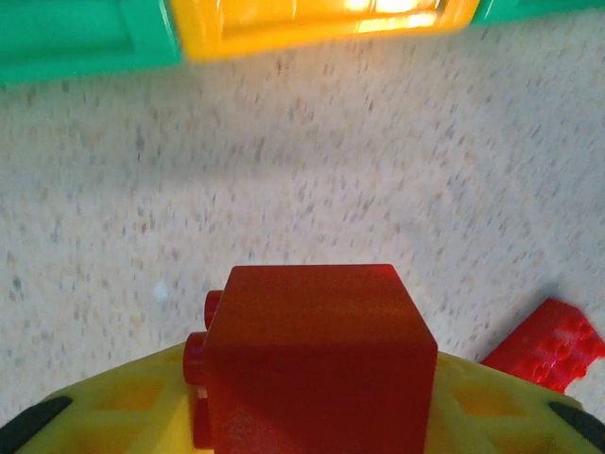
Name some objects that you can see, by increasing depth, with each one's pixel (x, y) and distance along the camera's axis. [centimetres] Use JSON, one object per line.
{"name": "green plastic bin", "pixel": [41, 40], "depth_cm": 12.6}
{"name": "yellow plastic bin", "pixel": [208, 28], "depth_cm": 13.3}

